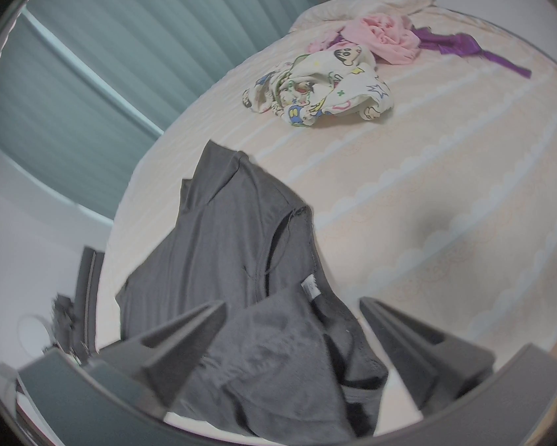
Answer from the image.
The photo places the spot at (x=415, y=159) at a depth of 14.0 cm.
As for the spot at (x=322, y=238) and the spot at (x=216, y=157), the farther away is the spot at (x=216, y=157).
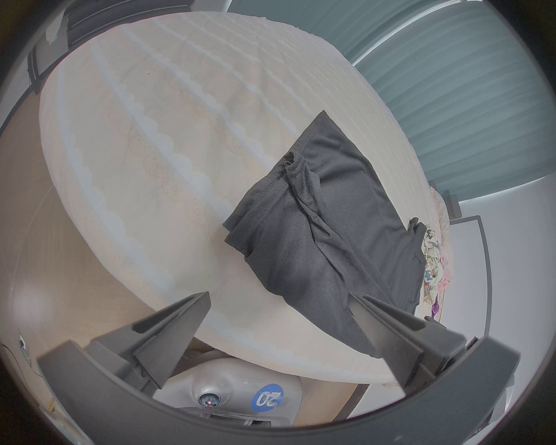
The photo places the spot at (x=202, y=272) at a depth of 11.2 cm.
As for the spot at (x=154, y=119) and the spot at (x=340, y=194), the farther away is the spot at (x=340, y=194).
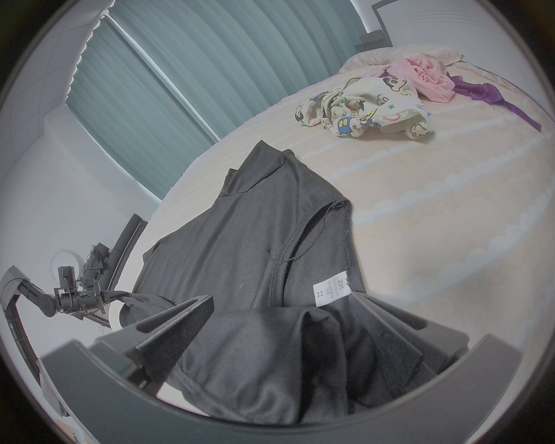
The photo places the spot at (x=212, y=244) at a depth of 22.6 cm.
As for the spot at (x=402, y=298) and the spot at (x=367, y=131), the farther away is the spot at (x=367, y=131).
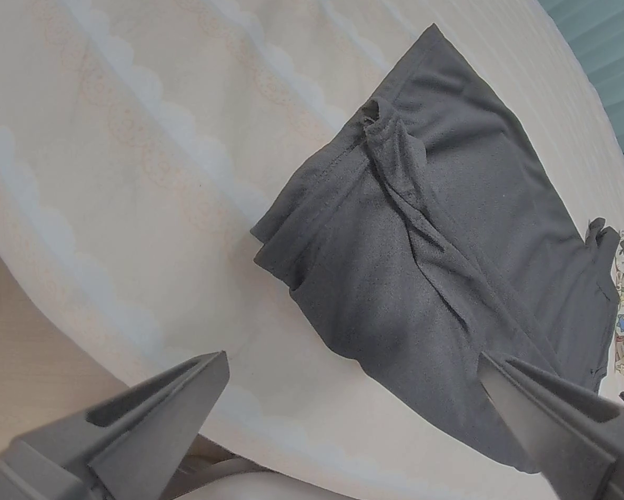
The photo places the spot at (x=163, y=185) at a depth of 12.0 cm.
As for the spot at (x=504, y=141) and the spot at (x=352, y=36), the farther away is the spot at (x=504, y=141).
